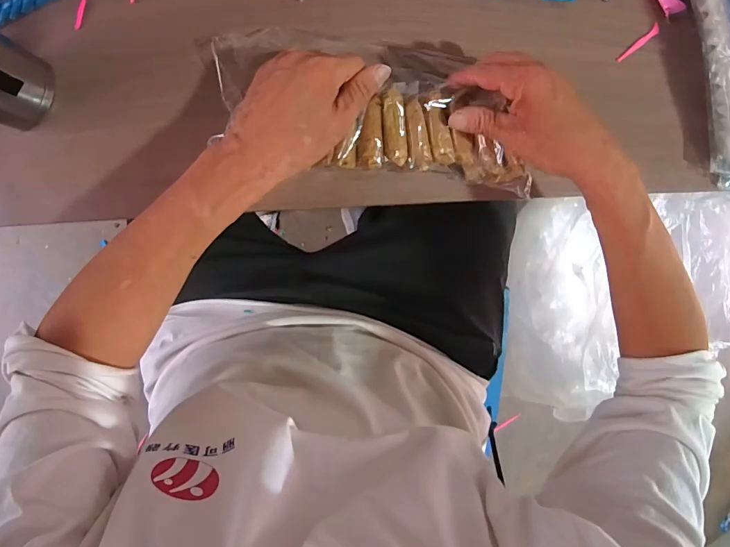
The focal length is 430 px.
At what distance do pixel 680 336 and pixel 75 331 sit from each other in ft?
1.459

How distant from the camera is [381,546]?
19.6 cm

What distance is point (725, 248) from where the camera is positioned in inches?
26.53

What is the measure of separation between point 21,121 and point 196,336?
29.6 centimetres

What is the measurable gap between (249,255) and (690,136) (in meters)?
0.560

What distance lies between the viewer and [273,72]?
0.268 metres

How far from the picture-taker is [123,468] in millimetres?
237

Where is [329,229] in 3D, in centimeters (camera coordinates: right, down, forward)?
(-8.2, -10.2, 98.4)

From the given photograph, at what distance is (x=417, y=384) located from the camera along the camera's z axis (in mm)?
380

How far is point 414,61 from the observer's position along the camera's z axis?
34.5 cm

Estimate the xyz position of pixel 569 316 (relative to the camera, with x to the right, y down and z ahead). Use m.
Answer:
(0.345, 0.081, 0.664)

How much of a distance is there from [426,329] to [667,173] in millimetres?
333

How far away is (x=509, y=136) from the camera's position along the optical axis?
11.13 inches

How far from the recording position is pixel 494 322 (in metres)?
0.462

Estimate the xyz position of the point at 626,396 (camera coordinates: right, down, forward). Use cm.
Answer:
(22.3, 11.4, 30.9)

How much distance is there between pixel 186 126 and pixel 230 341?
202 millimetres

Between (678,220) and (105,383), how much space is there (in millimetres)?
782

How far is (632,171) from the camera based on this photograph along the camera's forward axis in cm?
26.1
